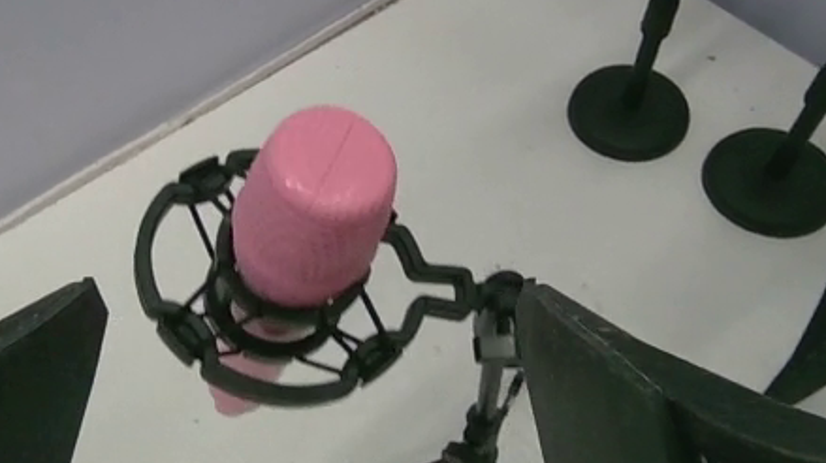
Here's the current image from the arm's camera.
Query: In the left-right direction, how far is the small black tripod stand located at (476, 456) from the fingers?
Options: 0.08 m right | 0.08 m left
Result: 0.08 m right
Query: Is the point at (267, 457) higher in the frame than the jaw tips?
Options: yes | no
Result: no
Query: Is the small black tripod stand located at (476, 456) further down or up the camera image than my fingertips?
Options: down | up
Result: down
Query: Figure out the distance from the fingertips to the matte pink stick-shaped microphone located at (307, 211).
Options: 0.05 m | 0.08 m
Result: 0.05 m
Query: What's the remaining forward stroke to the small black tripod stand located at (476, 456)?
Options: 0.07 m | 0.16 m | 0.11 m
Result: 0.07 m
